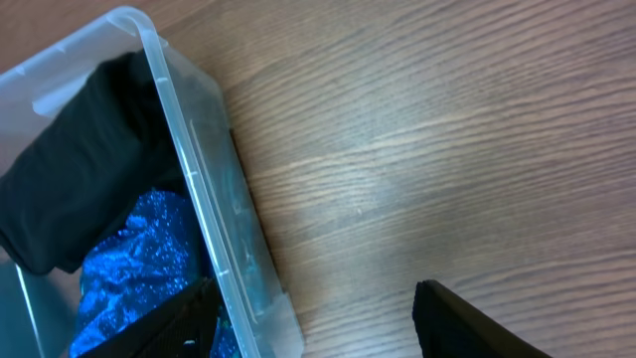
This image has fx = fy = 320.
### Can you estimate how far pixel x=510, y=128 is from pixel x=477, y=305 (metres)? Number only.
0.181

### depth of pixel x=477, y=305
Answer in metres. Number only.
0.326

### Tell me the distance from the viewpoint to pixel x=510, y=128. Answer in metres. Number only.
0.316

### In this picture, how far from the camera is pixel x=600, y=179 (metres)? Number only.
0.298

